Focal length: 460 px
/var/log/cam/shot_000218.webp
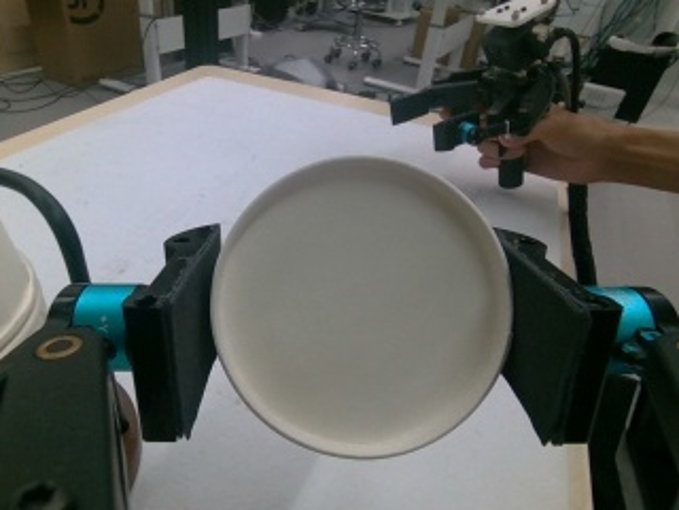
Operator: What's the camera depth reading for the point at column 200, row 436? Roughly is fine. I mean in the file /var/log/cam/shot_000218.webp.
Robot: 22 cm
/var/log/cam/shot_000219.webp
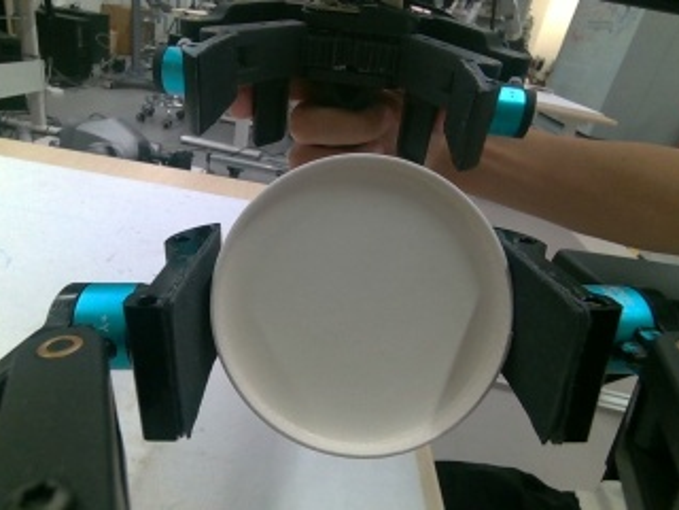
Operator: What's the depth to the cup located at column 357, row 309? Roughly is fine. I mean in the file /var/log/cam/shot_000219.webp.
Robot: 8 cm
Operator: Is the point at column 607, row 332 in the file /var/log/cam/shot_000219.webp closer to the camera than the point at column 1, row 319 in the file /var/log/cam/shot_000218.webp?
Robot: yes
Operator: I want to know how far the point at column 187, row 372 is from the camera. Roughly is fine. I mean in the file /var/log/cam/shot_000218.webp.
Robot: 8 cm
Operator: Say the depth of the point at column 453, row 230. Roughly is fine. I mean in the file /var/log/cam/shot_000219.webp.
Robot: 8 cm
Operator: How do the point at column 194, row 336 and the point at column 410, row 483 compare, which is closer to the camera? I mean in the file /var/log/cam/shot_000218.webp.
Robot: the point at column 194, row 336
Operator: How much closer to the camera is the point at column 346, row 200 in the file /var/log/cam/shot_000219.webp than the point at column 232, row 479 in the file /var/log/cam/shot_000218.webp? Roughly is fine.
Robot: 13 cm
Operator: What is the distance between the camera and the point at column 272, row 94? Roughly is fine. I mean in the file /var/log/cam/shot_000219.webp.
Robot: 20 cm
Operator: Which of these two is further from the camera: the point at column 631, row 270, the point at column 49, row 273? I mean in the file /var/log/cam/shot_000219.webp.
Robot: the point at column 631, row 270
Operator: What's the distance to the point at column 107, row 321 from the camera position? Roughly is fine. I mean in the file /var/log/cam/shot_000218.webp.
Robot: 8 cm
